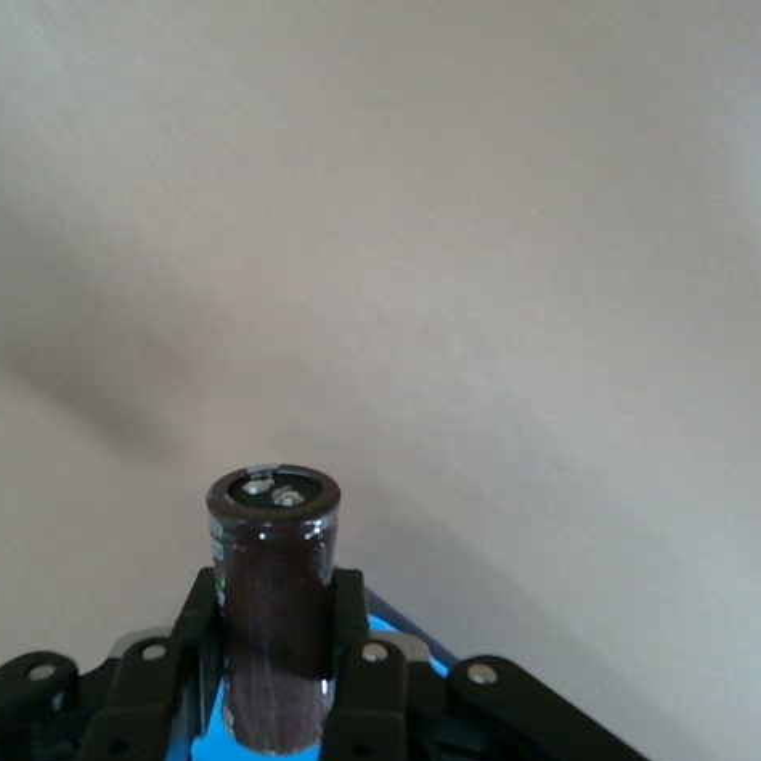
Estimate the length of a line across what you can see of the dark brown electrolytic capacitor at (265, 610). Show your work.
Physical size: about 2.5 cm
Opposite edges: (222, 610), (329, 610)
Apparent size = 329 - 222 = 107 px
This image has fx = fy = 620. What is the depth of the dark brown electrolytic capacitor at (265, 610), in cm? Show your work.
Distance = focal length * physical size / apparent size = 620 * 2.5 / 107 = 14.5 cm
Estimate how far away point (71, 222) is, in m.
0.224
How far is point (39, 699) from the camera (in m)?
0.103
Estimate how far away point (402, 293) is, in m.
0.248
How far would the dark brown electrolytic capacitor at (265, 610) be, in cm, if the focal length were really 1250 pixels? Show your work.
Distance = focal length * physical size / apparent size = 1250 * 2.5 / 107 = 29.2 cm
